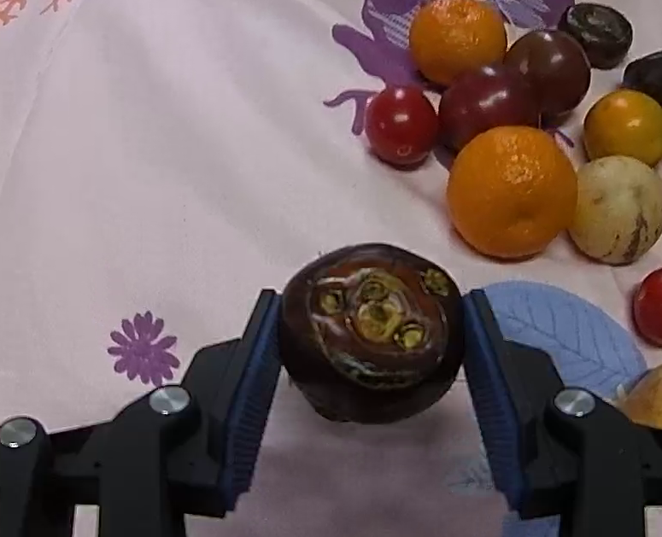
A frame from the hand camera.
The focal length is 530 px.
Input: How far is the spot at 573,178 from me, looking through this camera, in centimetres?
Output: 16.6 centimetres
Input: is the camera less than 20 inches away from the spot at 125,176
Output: yes
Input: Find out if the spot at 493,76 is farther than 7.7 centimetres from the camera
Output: yes
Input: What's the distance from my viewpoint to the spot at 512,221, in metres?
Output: 0.164 metres
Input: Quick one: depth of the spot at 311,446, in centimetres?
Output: 15.6 centimetres
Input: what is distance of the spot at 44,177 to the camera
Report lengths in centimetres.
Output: 20.3 centimetres
